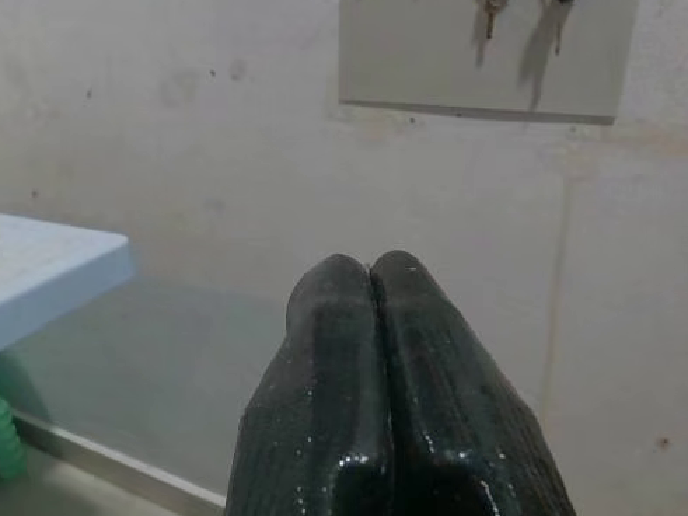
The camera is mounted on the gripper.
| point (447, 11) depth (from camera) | 57.4cm |
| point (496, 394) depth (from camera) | 6.6cm |
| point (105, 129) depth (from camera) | 84.6cm |
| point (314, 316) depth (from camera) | 7.5cm |
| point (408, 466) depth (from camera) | 6.2cm |
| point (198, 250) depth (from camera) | 85.8cm |
